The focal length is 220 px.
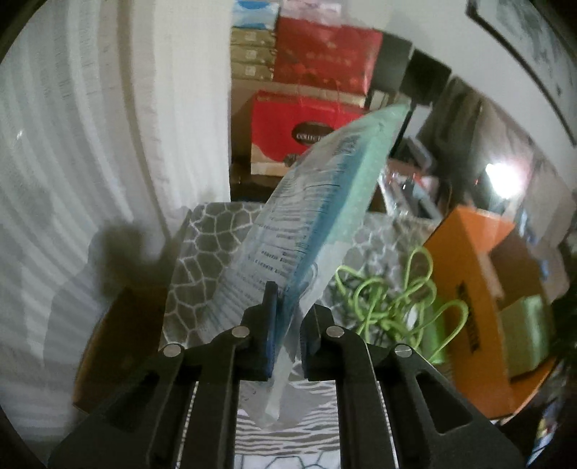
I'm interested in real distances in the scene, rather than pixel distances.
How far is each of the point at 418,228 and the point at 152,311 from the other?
530mm

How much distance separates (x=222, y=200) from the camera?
51.7cm

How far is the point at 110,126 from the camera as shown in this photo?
179mm

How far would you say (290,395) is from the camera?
0.589ft

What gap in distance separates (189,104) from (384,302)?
16.00 inches

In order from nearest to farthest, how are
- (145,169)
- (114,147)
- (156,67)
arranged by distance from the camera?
(156,67) < (114,147) < (145,169)

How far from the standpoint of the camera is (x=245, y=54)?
44.7 cm

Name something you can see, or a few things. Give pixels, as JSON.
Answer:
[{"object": "clear packet", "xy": [317, 217]}]

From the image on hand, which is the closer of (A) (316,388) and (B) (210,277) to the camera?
(A) (316,388)

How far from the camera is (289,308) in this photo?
0.338 feet

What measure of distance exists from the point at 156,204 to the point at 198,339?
20.8 cm

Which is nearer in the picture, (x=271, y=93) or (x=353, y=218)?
(x=353, y=218)

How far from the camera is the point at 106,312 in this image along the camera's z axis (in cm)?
30.8

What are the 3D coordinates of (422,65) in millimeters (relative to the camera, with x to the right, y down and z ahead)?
(521, -642, 549)

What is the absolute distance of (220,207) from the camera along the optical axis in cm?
31.6

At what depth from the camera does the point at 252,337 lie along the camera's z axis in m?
0.076

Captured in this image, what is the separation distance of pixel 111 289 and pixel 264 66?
0.645 metres

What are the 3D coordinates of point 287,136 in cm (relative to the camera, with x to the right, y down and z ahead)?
(0.2, -25.2, 54.6)
